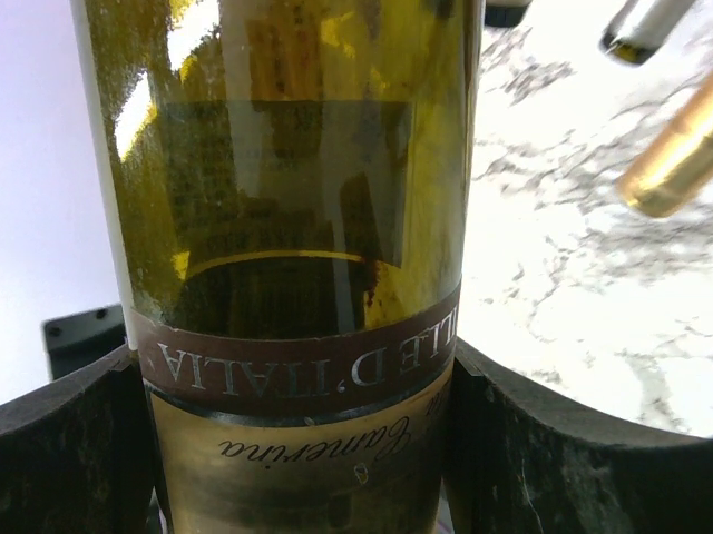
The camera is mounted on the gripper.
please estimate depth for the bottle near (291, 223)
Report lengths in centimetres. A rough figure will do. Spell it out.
seven centimetres
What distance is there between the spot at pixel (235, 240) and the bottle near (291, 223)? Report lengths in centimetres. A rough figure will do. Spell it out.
one centimetre
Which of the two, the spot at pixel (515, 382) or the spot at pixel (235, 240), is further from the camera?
the spot at pixel (515, 382)
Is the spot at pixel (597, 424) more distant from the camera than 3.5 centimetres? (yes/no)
yes
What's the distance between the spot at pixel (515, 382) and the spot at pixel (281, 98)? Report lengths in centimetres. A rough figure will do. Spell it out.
seven centimetres
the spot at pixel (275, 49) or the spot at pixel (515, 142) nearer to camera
the spot at pixel (275, 49)
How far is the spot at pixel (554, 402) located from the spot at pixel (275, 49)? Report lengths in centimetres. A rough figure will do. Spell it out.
seven centimetres
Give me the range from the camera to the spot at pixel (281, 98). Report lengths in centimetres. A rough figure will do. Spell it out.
seven centimetres
